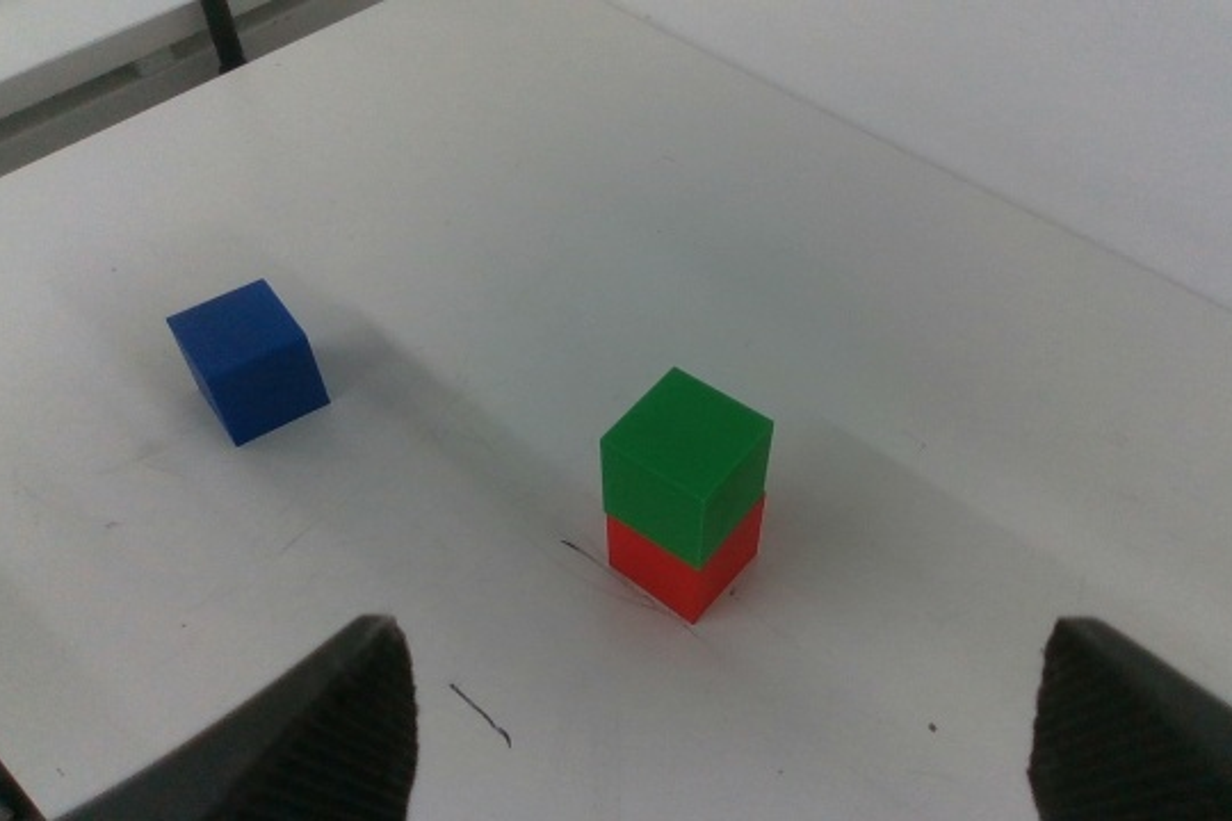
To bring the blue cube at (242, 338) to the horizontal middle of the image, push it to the right.
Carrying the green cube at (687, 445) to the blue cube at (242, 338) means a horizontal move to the left in the frame.
